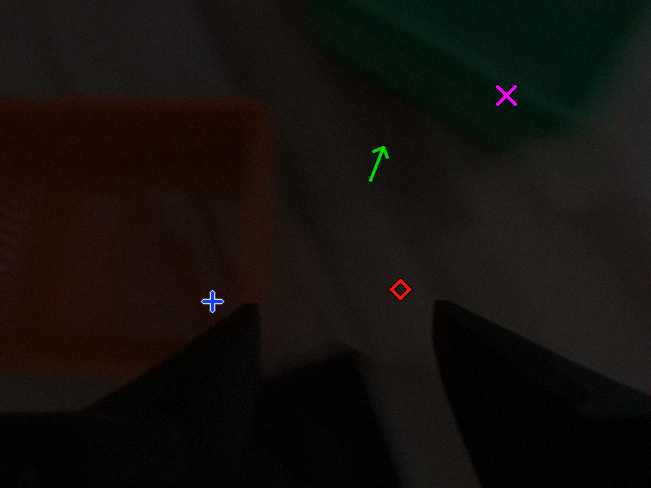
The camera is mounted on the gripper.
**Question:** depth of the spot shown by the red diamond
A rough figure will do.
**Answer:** 23 centimetres

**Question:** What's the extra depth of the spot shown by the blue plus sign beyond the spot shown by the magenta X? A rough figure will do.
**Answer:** 4 centimetres

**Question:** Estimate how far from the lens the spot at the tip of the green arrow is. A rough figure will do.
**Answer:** 25 centimetres

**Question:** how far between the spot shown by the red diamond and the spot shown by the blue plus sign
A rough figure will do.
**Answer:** 10 centimetres

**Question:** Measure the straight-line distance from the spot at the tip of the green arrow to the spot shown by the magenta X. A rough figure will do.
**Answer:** 7 centimetres

